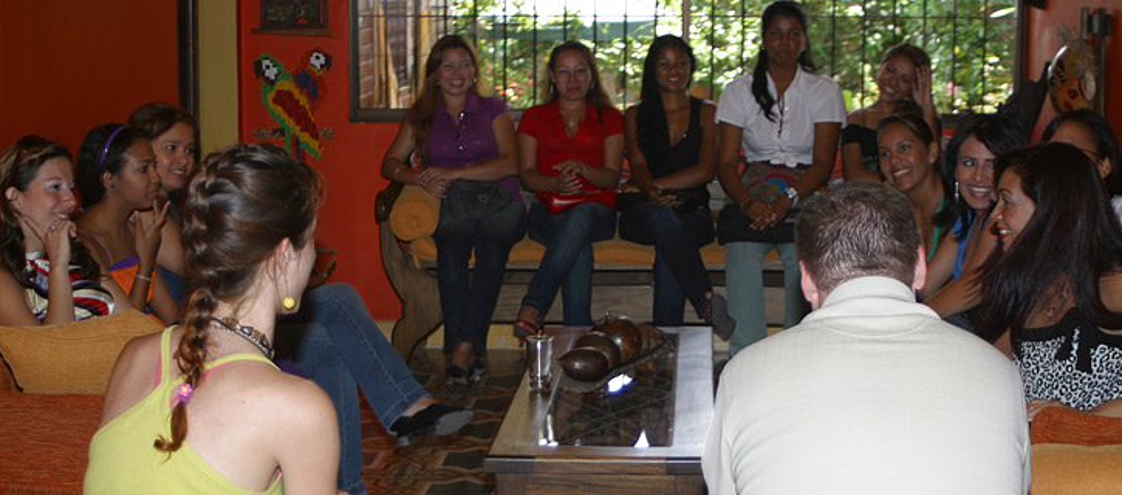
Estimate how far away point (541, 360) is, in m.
2.893
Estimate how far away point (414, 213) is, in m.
4.762
